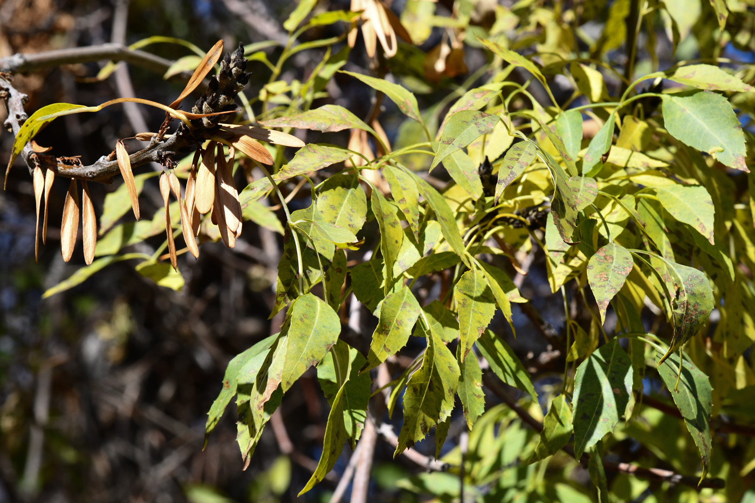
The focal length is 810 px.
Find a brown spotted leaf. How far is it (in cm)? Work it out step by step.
Location: (609, 273)
Endpoints: (600, 319), (616, 244)
Span in pixels = sqrt((616 - 600)^2 + (319 - 244)^2) = 77 px
Actual span ≈ 3.0 cm
Distance from the camera = focal length * actual span / span in pixels = 810 * 3.0 / 77 = 31.6 cm
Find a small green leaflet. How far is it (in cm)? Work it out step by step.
Location: (691, 401)
Endpoints: (674, 351), (709, 467)
Span in pixels = sqrt((709 - 674)^2 + (467 - 351)^2) = 121 px
Actual span ≈ 5.3 cm
Distance from the camera = focal length * actual span / span in pixels = 810 * 5.3 / 121 = 35.5 cm
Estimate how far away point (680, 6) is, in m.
0.513
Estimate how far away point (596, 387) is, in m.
0.351
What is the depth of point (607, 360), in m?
0.361
